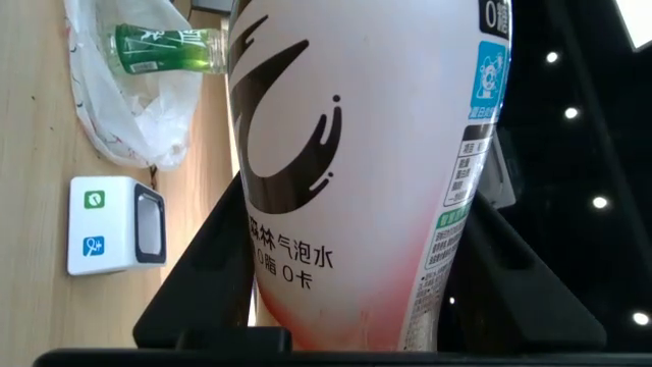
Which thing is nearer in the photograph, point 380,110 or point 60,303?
point 380,110

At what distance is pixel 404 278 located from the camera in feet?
0.26

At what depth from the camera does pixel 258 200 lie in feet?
0.26

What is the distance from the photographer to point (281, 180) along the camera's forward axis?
0.07m

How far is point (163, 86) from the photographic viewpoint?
609 mm

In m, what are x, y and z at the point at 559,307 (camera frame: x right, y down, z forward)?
(0.049, 0.026, 0.070)

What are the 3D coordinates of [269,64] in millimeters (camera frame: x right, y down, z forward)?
(-11, -23, 66)

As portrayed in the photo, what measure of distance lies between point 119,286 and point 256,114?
19.24 inches

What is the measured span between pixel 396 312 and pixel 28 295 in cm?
31.5

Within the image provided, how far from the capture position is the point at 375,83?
0.200 feet

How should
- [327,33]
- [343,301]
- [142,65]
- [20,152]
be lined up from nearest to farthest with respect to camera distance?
1. [327,33]
2. [343,301]
3. [20,152]
4. [142,65]

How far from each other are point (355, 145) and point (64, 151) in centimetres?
39.1

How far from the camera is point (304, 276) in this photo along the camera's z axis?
0.265 ft

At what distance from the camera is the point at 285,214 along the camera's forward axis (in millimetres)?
76

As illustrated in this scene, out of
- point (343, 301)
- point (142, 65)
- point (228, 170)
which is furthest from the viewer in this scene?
point (228, 170)

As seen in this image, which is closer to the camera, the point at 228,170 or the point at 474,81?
the point at 474,81

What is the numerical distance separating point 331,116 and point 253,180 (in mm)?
27

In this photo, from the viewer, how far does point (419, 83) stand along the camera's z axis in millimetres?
61

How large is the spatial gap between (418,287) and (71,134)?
0.41 m

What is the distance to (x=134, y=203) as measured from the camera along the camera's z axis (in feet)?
1.17

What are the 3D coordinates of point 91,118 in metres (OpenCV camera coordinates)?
(-0.269, -0.074, 0.381)

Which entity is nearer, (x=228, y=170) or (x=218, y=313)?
(x=218, y=313)
